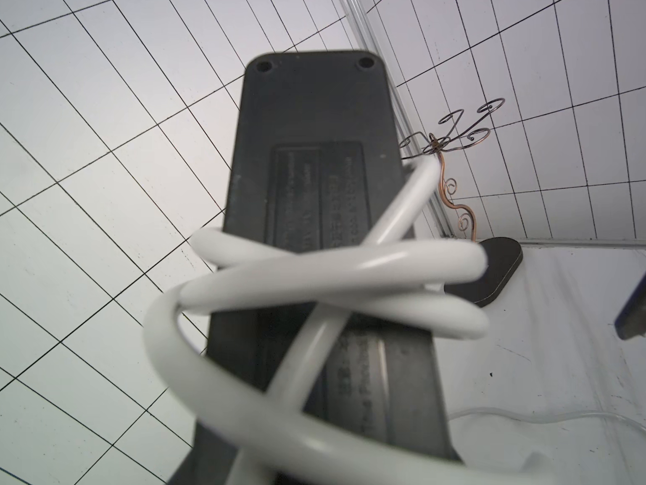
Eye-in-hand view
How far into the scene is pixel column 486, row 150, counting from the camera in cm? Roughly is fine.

67 cm.

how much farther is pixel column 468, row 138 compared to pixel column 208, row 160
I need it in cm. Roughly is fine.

18 cm.

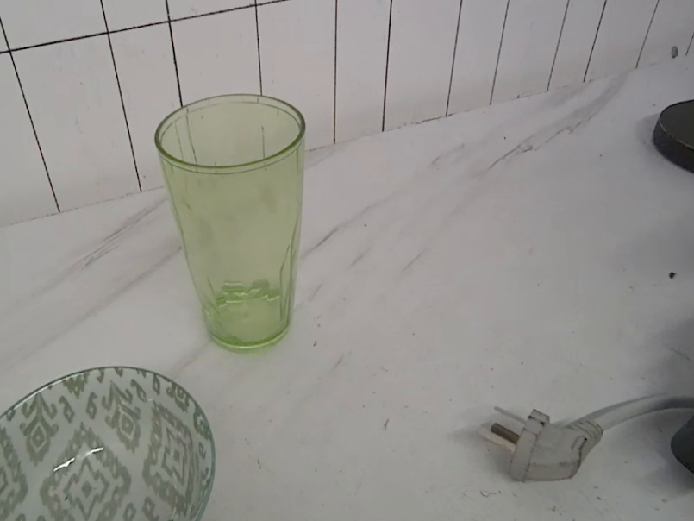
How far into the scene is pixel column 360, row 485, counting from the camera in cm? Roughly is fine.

30 cm.

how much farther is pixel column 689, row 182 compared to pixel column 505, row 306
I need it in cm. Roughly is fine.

13 cm.

